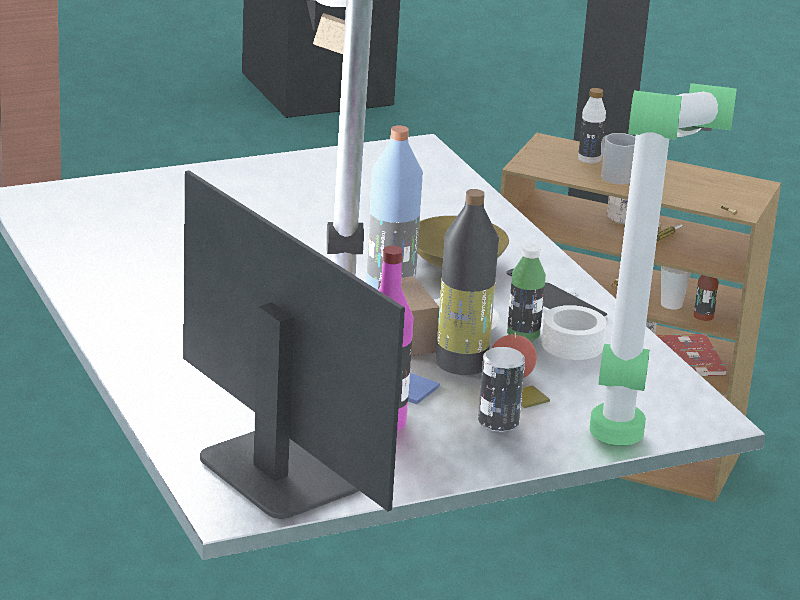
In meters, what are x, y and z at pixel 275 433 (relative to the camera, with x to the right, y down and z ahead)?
(-0.184, 0.197, 3.159)

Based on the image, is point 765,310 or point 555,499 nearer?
point 555,499

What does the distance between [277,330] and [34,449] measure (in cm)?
205.3

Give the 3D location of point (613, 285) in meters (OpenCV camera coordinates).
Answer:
(0.493, -0.033, 4.937)

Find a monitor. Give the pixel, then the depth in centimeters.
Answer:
(290, 359), 311.5 centimeters

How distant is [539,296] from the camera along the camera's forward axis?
3.622 meters

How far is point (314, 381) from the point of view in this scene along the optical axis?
3.088 metres

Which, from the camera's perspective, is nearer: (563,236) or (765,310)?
(563,236)

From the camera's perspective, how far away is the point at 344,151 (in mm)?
3471

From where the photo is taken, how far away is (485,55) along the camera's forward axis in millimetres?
7446

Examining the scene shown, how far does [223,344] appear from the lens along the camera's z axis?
3.267 meters

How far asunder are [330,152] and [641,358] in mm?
1195

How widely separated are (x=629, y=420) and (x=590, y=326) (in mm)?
332

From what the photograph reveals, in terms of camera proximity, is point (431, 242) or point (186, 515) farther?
point (431, 242)

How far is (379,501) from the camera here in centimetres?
303.1

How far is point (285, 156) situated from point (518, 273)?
839 mm

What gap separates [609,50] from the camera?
5903 mm

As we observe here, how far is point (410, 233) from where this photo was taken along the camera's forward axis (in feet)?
12.138
